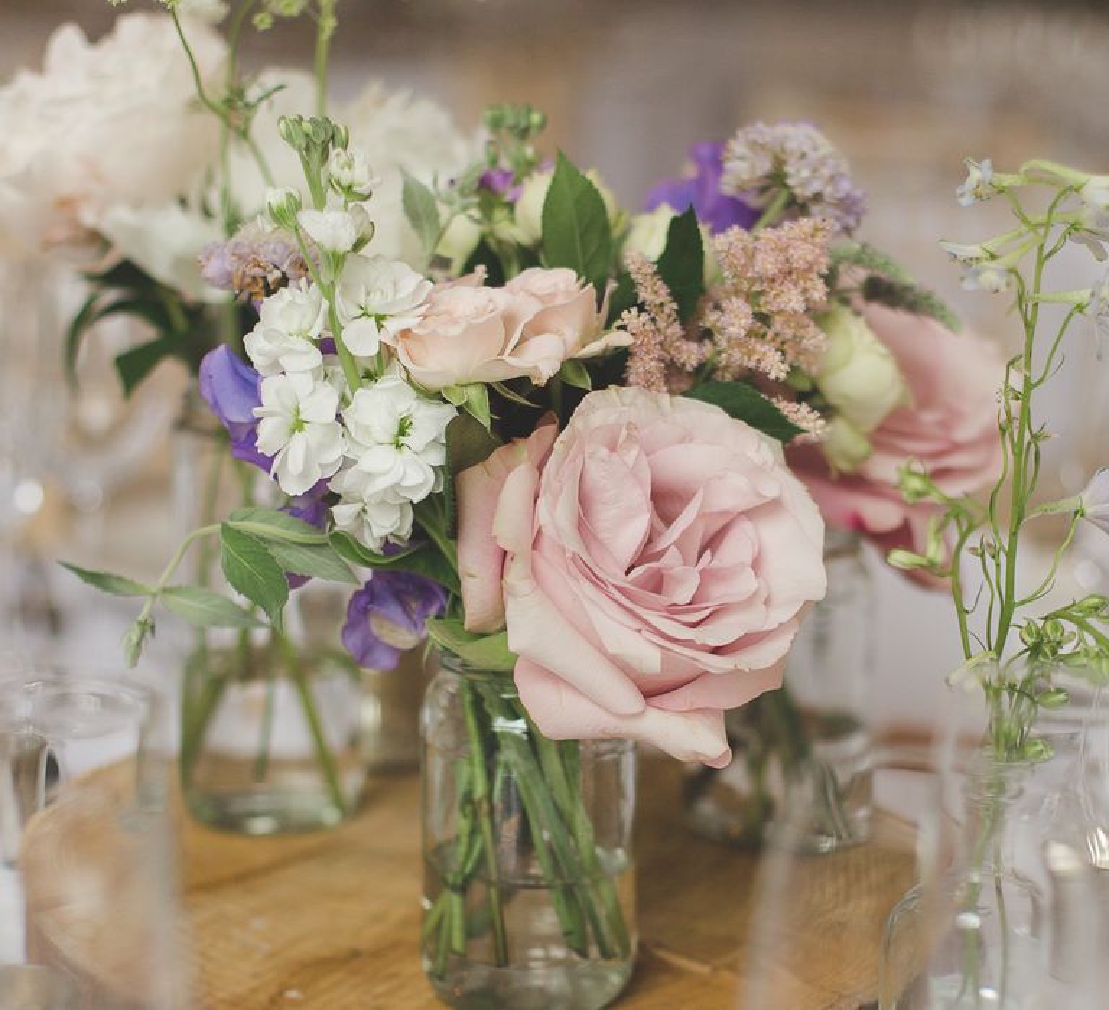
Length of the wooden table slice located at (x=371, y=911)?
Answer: 30.6 cm
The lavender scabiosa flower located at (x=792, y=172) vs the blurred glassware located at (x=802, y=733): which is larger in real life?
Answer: the blurred glassware
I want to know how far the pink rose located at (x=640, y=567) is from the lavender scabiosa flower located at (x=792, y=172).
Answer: 16.1 cm
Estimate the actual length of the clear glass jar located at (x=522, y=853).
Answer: 11.2 cm
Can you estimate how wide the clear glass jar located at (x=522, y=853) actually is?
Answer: 6.8 cm
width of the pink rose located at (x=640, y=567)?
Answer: 10.4 cm
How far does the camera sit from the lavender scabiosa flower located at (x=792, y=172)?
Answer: 68.2 cm
